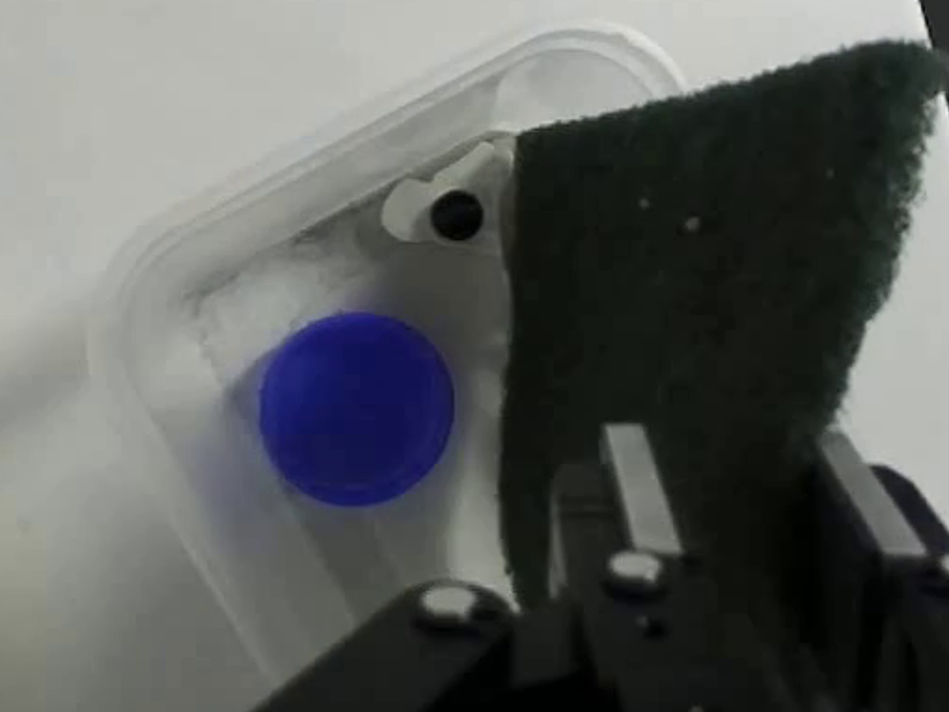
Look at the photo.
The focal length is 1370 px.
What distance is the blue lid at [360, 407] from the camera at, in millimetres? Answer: Close to 269 mm.
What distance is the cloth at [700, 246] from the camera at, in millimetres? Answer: Close to 170 mm.
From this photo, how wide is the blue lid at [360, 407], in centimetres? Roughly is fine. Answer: Roughly 4 cm.
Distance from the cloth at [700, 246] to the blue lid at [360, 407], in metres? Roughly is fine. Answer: Roughly 0.11 m in a straight line.
